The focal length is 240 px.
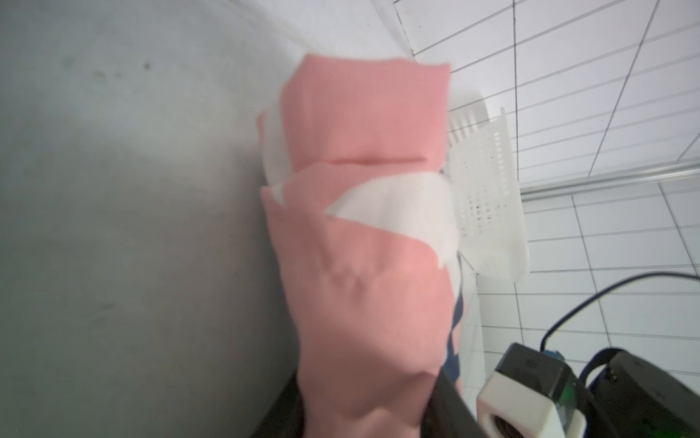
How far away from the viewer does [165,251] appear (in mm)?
67

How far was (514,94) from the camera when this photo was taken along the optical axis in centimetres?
44.7

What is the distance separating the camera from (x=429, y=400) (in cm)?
7.1

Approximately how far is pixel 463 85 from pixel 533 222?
47.4 centimetres

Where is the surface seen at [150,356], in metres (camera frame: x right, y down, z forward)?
(-0.051, 0.033, 0.061)

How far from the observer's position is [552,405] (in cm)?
13.7

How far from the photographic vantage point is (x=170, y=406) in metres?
0.064

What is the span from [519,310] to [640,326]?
222mm

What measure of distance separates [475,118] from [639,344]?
1.902ft

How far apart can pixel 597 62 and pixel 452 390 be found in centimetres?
54.6

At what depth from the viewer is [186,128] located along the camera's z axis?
0.246 feet

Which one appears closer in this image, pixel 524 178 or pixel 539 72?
pixel 539 72

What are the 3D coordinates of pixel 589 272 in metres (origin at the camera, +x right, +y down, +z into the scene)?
(0.583, 0.127, 0.607)

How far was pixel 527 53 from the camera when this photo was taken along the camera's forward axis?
37.5cm

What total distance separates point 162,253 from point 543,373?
0.688 feet

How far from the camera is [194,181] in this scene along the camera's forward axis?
0.245 ft

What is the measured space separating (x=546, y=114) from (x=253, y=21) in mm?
577

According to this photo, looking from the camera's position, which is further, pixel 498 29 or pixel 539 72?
pixel 539 72

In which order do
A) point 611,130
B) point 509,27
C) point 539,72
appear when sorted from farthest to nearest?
point 611,130 → point 539,72 → point 509,27

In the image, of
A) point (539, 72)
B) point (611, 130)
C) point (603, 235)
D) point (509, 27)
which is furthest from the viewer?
point (603, 235)

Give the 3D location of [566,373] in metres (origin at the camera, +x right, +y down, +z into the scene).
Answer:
(0.134, 0.092, 0.155)

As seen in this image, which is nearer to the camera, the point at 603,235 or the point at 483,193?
the point at 483,193

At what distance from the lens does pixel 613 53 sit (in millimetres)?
369
